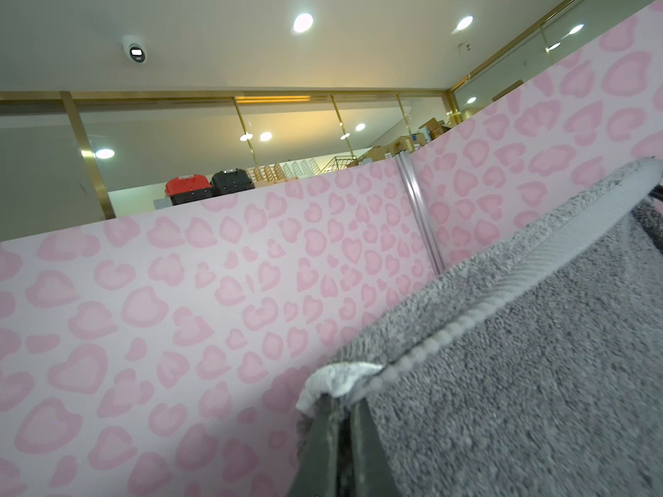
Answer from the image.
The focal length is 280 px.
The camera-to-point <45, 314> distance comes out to 45.3 cm.
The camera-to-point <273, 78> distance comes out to 209.4 cm.
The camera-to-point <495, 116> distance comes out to 70.0 cm.
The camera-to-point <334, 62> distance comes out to 220.1 cm.
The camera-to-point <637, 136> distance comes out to 52.4 cm.
